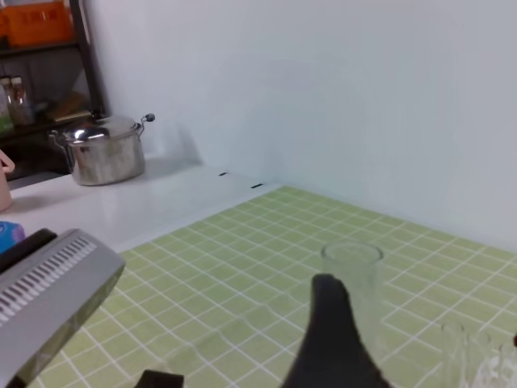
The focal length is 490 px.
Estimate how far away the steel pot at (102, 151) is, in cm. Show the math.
Physical span ≈ 17.9 cm
Opposite edges: (101, 119), (107, 183)
Apparent span = √((107 - 101)² + (183 - 119)²) = 64 px
Depth = focal length × physical span / apparent span = 490 × 17.9 / 64 = 137.0 cm
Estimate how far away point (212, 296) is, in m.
0.719
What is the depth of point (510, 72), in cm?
67.1
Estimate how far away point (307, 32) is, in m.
0.930
